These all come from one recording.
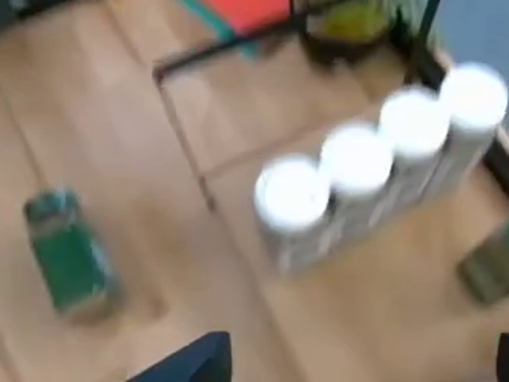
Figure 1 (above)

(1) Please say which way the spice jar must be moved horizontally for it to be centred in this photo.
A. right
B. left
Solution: A
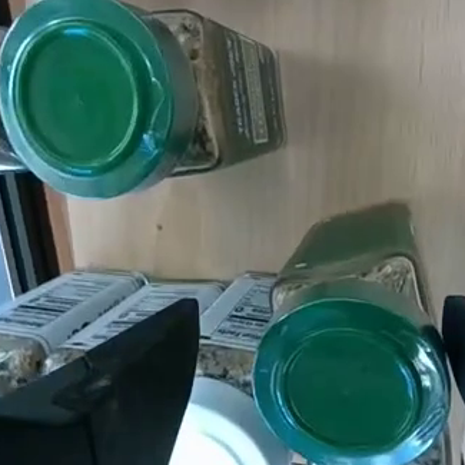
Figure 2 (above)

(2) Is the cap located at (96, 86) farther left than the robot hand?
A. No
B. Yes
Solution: B
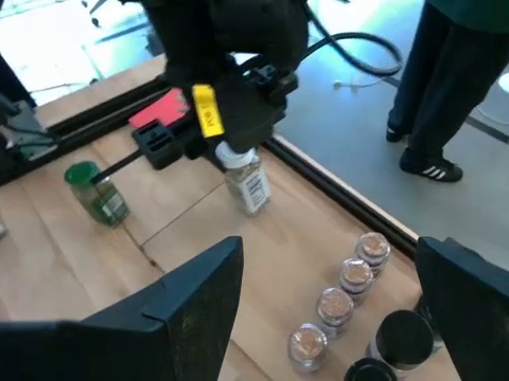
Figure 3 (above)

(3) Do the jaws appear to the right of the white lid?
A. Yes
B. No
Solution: A
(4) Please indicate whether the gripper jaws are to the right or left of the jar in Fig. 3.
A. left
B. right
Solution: B
